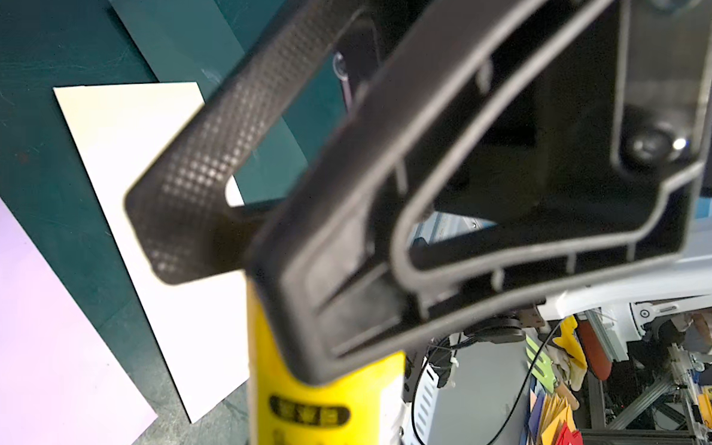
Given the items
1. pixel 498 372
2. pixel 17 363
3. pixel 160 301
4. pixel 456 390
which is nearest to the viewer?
pixel 17 363

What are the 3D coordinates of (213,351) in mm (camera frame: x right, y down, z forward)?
(-101, 84, 278)

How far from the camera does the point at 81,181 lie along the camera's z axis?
23.3 cm

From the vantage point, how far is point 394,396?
6.6 centimetres

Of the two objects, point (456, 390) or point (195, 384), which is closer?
point (195, 384)

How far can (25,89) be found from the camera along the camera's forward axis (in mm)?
219

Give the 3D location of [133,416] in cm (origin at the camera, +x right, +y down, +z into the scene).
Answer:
(-13.1, 10.6, 22.9)

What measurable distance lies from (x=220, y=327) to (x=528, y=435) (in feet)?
1.788

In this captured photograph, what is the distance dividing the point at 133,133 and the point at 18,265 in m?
0.106

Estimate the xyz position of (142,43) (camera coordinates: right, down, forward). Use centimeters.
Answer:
(-16.3, -12.7, 28.7)

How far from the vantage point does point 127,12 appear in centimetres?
28.2

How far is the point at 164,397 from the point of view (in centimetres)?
24.5

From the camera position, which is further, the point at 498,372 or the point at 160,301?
the point at 498,372

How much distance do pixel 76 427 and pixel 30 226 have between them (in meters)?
0.105

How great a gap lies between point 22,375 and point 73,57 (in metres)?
0.184

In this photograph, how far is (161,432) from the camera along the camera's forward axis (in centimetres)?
23.9

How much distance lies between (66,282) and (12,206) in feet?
0.158

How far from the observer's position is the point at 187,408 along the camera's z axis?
0.254 meters

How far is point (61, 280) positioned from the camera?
214mm

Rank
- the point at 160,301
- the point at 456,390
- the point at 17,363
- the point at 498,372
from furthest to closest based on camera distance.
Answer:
the point at 498,372 → the point at 456,390 → the point at 160,301 → the point at 17,363

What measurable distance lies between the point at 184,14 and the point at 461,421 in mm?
511

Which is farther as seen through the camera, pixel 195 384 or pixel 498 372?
pixel 498 372

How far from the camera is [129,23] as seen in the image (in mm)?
281
